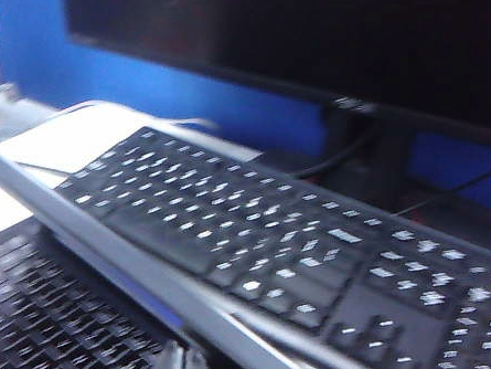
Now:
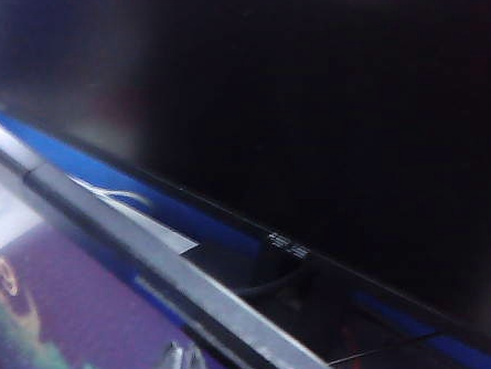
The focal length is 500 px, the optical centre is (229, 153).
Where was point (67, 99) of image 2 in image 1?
[148, 21]
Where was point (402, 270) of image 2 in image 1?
[453, 102]
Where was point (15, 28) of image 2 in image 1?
out of view
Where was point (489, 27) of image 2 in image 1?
out of view
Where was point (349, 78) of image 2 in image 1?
out of view
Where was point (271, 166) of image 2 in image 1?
[334, 37]
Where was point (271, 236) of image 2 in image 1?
[341, 100]
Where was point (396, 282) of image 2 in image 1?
[449, 114]
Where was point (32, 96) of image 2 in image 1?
[116, 25]
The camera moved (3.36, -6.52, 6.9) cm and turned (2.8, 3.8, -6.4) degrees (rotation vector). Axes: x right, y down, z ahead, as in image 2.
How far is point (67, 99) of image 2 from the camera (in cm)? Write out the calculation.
Same point in image 1: (148, 21)
Lens distortion: small
Corrected for the turn = (148, 21) rotated by (-2.8, -3.8, 6.4) degrees = (129, 35)
Disparity in y = 35 - 99 = -64 px
Pixels from centre = 35 - 153 = -118 px
Depth = (focal length · move down - pixels from centre · move ahead) / disparity = (500 · (-6.52) - (-118) · 6.9) / (-64) = (-3260 - (-814.2)) / (-64) = -2445.8 / (-64) = 38.2 cm
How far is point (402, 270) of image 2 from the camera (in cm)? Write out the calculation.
Same point in image 1: (453, 102)
Lens distortion: small
Corrected for the turn = (453, 102) rotated by (-2.8, -3.8, 6.4) degrees = (417, 150)
Disparity in y = 150 - 270 = -120 px
Pixels from centre = 150 - 153 = -3 px
Depth = (focal length · move down - pixels from centre · move ahead) / disparity = (500 · (-6.52) - (-3) · 6.9) / (-120) = (-3260 - (-20.7)) / (-120) = -3239.3 / (-120) = 27.0 cm
